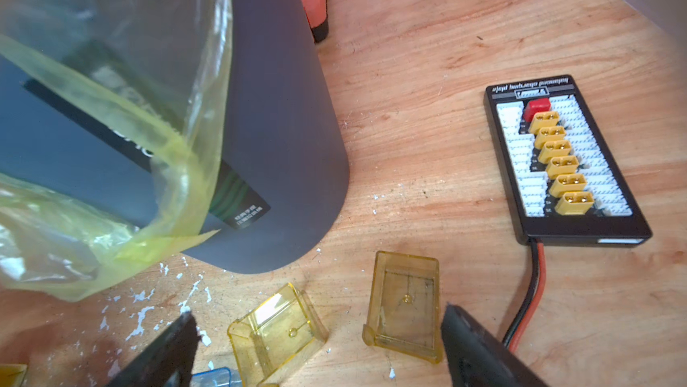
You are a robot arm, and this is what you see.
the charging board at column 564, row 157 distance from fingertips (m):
0.22
